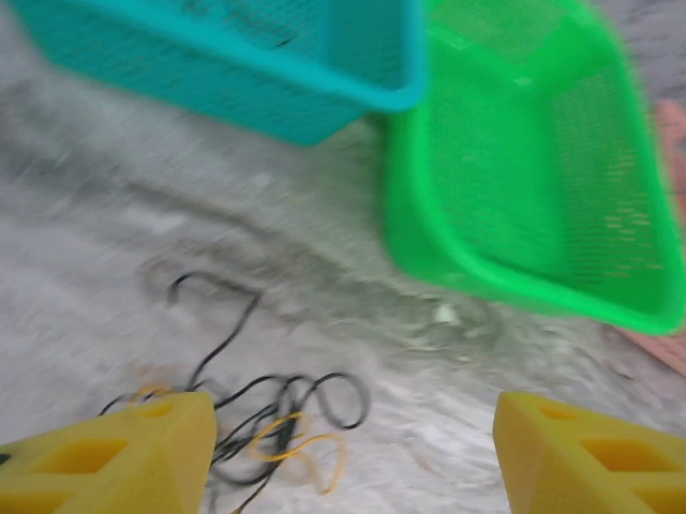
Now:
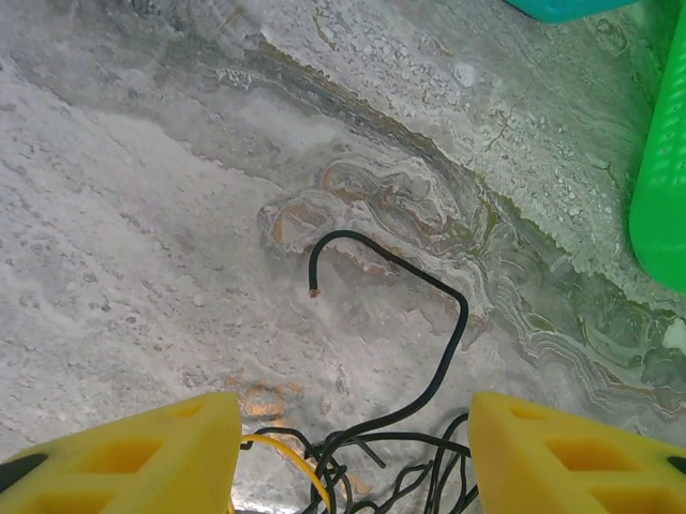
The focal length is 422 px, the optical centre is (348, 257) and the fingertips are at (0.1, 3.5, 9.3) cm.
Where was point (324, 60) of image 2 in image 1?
[169, 185]
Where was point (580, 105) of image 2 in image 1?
[341, 187]
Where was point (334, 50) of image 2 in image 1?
[176, 179]
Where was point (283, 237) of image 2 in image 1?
[154, 281]
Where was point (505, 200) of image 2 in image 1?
[300, 245]
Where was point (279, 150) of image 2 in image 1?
[147, 234]
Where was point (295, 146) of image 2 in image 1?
[156, 230]
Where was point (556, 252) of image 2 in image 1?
[342, 271]
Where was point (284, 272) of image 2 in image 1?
[157, 301]
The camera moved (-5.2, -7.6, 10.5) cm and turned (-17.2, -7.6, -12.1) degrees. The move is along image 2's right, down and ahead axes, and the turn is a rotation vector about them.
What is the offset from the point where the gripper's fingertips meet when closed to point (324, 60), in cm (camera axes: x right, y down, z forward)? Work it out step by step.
In image 1: (169, 185)
Lens distortion: small
Corrected for the turn = (169, 185) rotated by (17.2, 7.6, 12.1) degrees = (249, 16)
Parallax in x = 249 - 324 = -75 px
Pixels from centre = 249 - 348 = -99 px
Depth = (focal length × move right - pixels from centre × move ahead) / parallax = (422 × (-5.2) - (-99) × 10.5) / (-75) = (-2194.4 - (-1039.5)) / (-75) = -1154.9 / (-75) = 15.4 cm
Right of the camera = (x - centre x) × depth / focal length = (324 - 348) × 15.4 / 422 = -0.9 cm
Down from the camera = (y - centre y) × depth / focal length = (60 - 257) × 15.4 / 422 = -7.2 cm
Offset = (right, down, depth) - fingertips = (-0.9, -7.2, 15.4) - (0.1, 3.5, 9.3) = (-1.0, -10.7, 6.1) cm
Between the fingers? no
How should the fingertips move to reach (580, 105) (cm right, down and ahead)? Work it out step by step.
In image 1: (341, 187)
Lens distortion: small
Corrected for the turn = (341, 187) rotated by (17.2, 7.6, 12.1) degrees = (430, 51)
Parallax in x = 430 - 580 = -150 px
Pixels from centre = 430 - 348 = 82 px
Depth = (focal length × move right - pixels from centre × move ahead) / parallax = (422 × (-5.2) - 82 × 10.5) / (-150) = (-2194.4 - 861) / (-150) = -3055.4 / (-150) = 20.4 cm
Right of the camera ≈ 11.4 cm
Down from the camera ≈ -7.4 cm
Offset = (right, down, depth) - fingertips = (11.4, -7.4, 20.4) - (0.1, 3.5, 9.3) = (11.3, -10.9, 11.1) cm
Between the fingers? no
